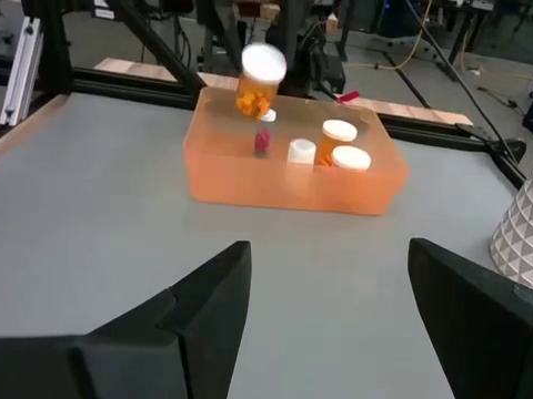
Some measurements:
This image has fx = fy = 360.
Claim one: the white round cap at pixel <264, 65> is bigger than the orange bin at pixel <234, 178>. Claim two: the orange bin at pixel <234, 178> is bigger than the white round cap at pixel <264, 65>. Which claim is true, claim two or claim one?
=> Claim two
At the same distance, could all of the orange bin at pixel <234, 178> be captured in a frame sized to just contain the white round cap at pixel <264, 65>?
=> No
